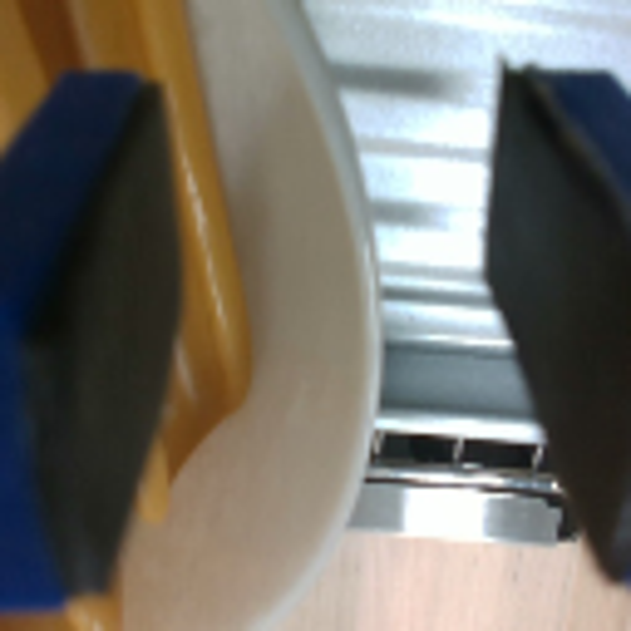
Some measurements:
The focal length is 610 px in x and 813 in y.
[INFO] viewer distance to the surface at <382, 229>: 22 centimetres
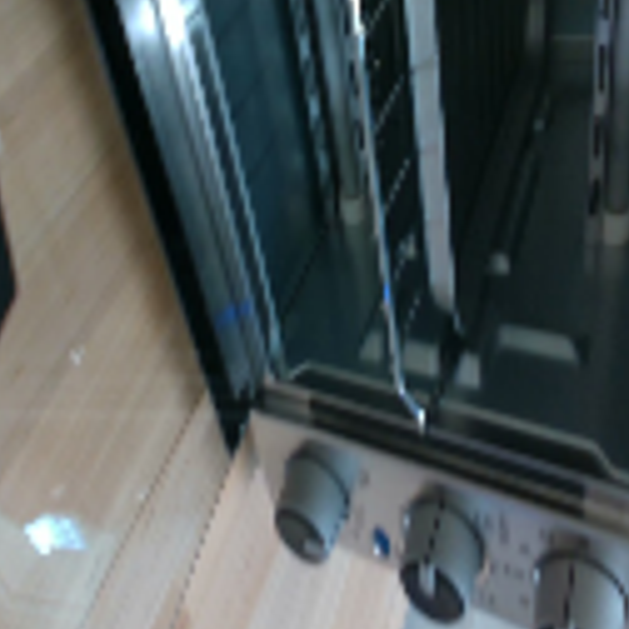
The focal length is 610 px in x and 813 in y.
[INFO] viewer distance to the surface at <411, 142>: 23 centimetres
